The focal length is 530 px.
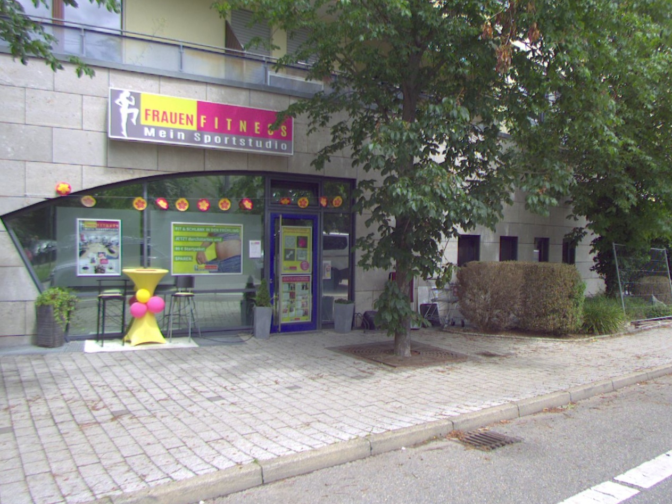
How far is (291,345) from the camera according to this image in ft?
28.4

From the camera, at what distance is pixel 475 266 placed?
10.3 metres

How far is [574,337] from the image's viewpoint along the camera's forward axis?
10055 millimetres

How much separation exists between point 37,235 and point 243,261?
3173mm

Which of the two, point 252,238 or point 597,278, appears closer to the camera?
point 252,238

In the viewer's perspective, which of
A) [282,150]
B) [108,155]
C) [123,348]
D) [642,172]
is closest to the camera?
[123,348]

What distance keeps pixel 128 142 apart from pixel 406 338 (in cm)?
536

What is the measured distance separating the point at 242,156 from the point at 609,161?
734 cm

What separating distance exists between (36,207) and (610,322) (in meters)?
10.9

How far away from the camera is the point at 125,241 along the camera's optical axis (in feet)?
29.1

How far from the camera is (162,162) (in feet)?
29.2

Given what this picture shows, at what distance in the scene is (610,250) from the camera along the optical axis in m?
13.1

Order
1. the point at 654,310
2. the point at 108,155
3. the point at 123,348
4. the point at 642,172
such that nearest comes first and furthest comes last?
the point at 123,348 < the point at 108,155 < the point at 642,172 < the point at 654,310

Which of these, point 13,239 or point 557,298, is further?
point 557,298

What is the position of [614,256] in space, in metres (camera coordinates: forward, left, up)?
(13.02, -7.07, -0.10)

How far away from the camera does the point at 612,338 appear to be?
1018cm

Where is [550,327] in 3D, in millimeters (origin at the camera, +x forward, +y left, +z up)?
(10060, -4191, -1408)

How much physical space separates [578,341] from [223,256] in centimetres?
672

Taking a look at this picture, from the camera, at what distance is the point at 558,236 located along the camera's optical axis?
14.5 metres

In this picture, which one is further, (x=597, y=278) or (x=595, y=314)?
(x=597, y=278)

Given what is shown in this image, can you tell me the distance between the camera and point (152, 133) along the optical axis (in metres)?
8.62

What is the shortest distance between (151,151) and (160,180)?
48 cm

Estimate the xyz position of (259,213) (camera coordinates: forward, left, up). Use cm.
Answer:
(979, 137, 68)
